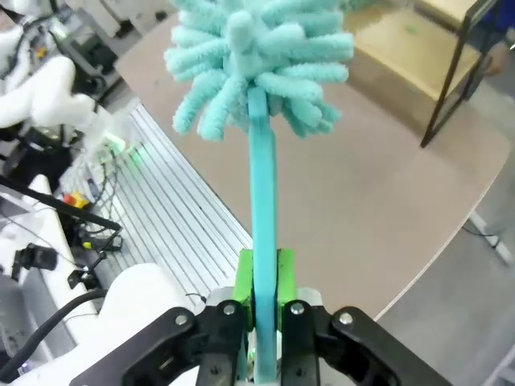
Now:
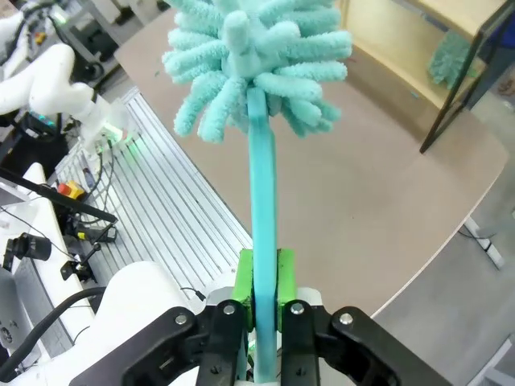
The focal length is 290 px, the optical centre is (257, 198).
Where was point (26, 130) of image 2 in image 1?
[30, 144]
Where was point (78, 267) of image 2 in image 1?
[85, 276]
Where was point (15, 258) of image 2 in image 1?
[23, 268]
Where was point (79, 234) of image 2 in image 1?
[85, 244]
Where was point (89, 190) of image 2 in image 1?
[94, 201]
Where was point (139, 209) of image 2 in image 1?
[144, 217]
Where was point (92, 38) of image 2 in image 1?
[92, 51]
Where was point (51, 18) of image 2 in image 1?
[52, 33]
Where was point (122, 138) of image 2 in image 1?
[125, 148]
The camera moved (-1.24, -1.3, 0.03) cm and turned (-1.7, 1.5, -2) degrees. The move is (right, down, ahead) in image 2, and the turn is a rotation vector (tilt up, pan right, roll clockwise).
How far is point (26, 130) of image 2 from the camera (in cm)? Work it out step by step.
In image 1: (30, 144)
Lens distortion: too large to triangulate
Depth by eye ≈ 163.4 cm
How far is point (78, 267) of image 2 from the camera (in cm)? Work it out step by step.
In image 1: (85, 276)
Lens distortion: too large to triangulate
Depth by eye ≈ 74.7 cm
